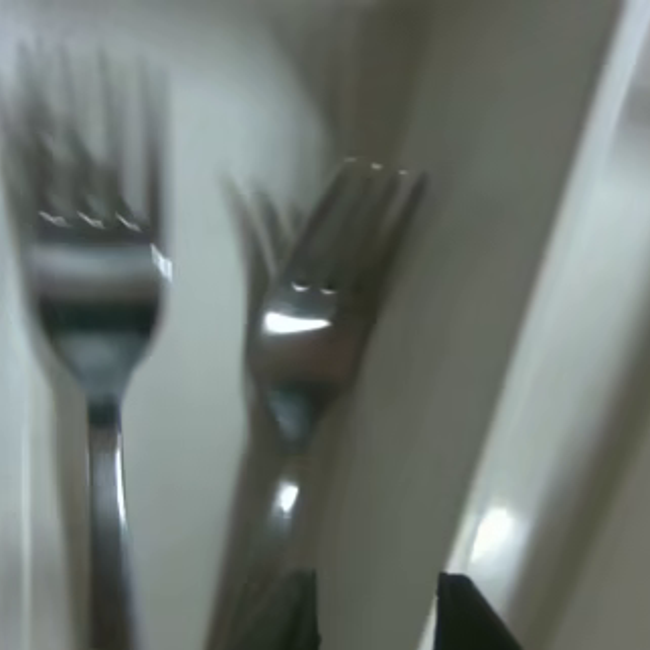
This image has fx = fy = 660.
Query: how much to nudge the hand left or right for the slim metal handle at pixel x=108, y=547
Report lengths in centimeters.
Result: 6.7 cm left
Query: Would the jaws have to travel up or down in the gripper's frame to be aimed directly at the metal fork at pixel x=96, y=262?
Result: up
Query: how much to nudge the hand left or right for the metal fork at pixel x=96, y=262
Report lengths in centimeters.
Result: 5.6 cm left
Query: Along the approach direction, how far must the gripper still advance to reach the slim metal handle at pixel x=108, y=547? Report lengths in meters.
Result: 0.059 m
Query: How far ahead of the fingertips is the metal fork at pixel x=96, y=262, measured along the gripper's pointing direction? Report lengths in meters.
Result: 0.058 m
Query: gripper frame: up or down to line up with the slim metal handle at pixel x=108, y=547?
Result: down
